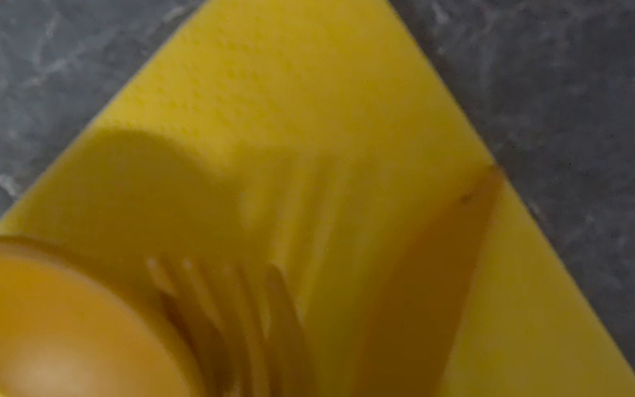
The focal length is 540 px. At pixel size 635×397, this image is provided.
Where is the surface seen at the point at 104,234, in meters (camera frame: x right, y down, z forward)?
(-0.033, 0.006, 0.088)

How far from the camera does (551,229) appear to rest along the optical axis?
7.5 cm

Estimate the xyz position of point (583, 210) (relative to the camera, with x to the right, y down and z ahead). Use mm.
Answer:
(38, 2, 73)

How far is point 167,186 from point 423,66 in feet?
0.135

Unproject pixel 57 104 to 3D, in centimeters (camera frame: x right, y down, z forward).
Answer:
(-3.8, -1.3, 8.6)

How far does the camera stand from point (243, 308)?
3.23 inches

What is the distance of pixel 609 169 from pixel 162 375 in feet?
0.225

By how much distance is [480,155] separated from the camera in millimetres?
74

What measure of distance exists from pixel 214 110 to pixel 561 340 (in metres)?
0.061

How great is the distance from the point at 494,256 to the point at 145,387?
54 millimetres

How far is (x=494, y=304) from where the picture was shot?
78 millimetres

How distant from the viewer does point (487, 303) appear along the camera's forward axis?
0.078 meters

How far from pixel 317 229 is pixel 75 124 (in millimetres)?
39

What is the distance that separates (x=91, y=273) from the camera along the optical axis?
76 mm

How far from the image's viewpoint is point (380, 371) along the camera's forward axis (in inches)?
3.26

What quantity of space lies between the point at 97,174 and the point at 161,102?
15 mm

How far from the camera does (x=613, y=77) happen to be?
69mm

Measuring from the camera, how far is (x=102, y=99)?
0.084m
